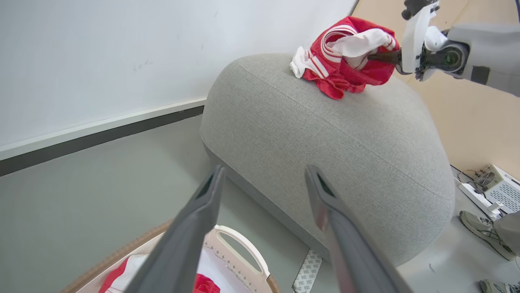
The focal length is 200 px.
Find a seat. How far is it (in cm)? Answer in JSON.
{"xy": [324, 134], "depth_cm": 35.8}
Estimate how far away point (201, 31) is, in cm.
57.3
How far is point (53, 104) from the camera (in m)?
0.395
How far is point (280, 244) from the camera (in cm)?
50.9
